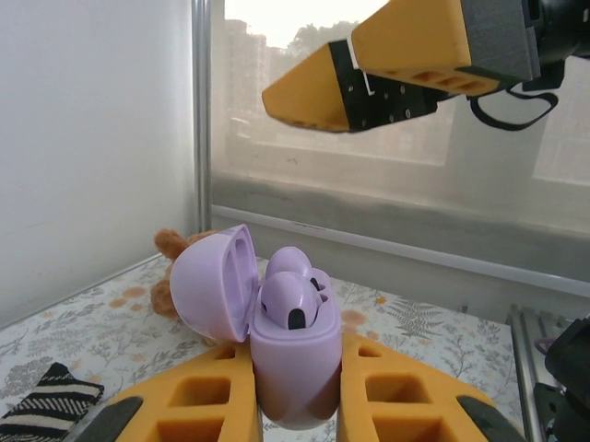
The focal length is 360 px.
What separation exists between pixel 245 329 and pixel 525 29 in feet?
0.502

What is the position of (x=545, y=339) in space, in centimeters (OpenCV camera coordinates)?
(42.3, 19.7, 59.7)

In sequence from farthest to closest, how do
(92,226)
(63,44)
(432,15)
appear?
(92,226), (63,44), (432,15)

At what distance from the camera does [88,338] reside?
0.539 m

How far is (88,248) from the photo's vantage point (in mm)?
716

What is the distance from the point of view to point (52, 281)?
0.662m

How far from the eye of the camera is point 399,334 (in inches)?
23.46

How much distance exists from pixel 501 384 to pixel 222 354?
0.555m

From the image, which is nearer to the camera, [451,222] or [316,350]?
[316,350]

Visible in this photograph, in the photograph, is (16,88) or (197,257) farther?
(16,88)

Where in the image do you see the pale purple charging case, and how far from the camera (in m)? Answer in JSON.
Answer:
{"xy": [293, 368], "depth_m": 0.071}

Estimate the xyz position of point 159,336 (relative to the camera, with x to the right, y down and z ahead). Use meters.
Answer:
(-0.202, 0.177, 0.554)

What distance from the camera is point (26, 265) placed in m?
0.615

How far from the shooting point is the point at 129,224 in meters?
0.796

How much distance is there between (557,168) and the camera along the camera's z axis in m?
0.653

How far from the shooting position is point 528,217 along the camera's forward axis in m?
0.691

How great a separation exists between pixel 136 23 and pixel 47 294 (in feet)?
1.789
